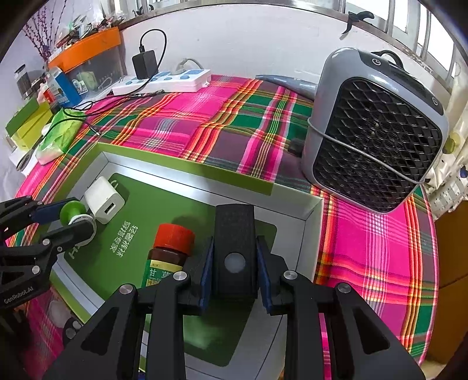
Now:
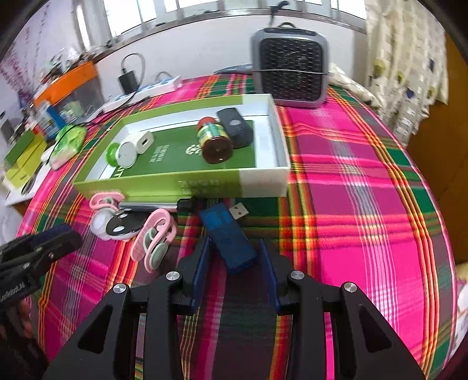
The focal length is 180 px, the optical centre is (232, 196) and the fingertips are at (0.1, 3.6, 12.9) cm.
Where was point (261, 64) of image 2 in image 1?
[331, 124]
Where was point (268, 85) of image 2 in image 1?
[327, 165]
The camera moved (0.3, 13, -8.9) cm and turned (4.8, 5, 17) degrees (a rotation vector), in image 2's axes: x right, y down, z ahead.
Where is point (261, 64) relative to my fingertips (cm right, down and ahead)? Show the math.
Match in image 1: (331, 124)
Lens distortion: too large to triangulate
Estimated depth: about 20.3 cm
Right of the camera: about 4.1 cm
Down from the camera: about -18.7 cm
Offset = (right, down, depth) - fingertips = (4.1, -18.7, 20.3) - (0.1, 3.6, 12.9) = (4.0, -22.3, 7.4) cm
Is that point where the fingertips would close? no
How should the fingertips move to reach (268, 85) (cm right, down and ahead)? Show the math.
Match in image 1: (327, 165)
Lens distortion: too large to triangulate
Estimated depth: about 22.4 cm
Right of the camera: about 5.2 cm
Down from the camera: about -16.2 cm
Offset = (right, down, depth) - fingertips = (5.2, -16.2, 22.4) - (0.1, 3.6, 12.9) = (5.1, -19.8, 9.5) cm
Is that point where the fingertips would close? no
